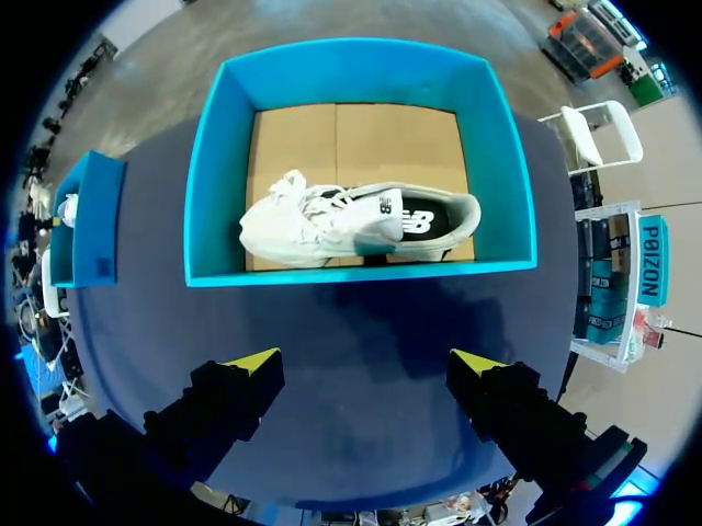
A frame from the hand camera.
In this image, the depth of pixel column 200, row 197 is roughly 19 cm.
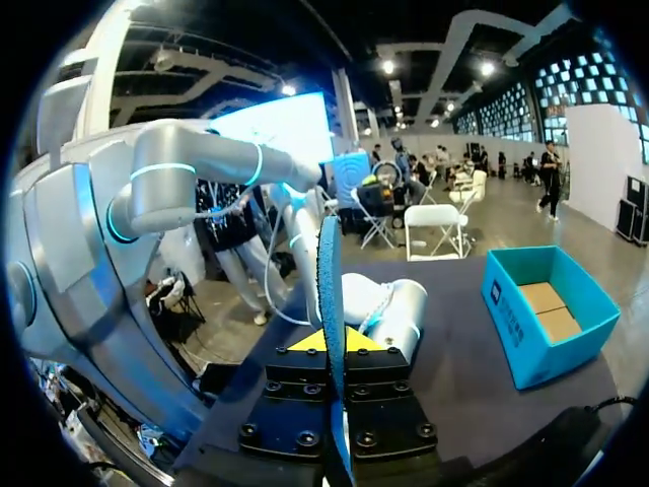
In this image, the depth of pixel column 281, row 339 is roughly 53 cm.
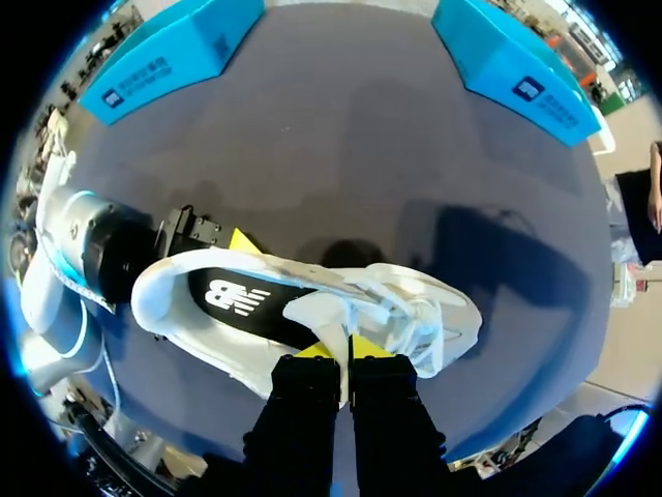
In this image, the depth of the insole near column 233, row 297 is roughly 17 cm.
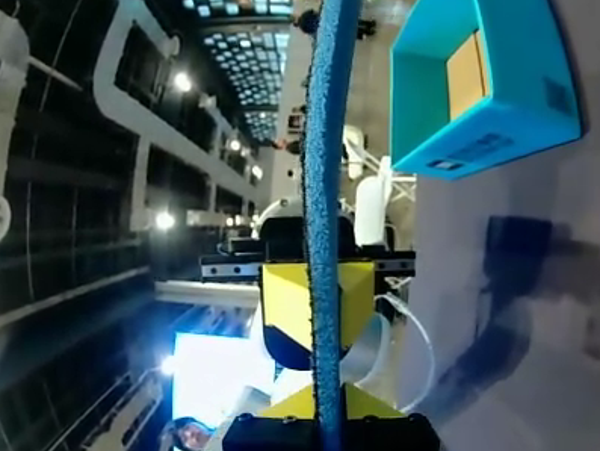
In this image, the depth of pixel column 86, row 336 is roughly 424 cm.
